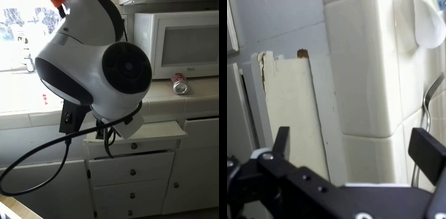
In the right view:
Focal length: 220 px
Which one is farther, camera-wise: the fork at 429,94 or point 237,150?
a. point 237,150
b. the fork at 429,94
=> a
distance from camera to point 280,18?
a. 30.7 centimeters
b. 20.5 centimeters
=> a
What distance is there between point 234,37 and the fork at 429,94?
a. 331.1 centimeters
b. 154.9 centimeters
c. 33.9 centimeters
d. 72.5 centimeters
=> c
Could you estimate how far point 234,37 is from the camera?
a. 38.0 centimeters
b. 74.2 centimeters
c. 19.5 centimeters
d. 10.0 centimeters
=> a
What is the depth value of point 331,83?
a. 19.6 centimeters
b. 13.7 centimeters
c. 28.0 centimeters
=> c
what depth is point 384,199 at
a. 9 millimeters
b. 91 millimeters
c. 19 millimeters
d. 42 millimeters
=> b
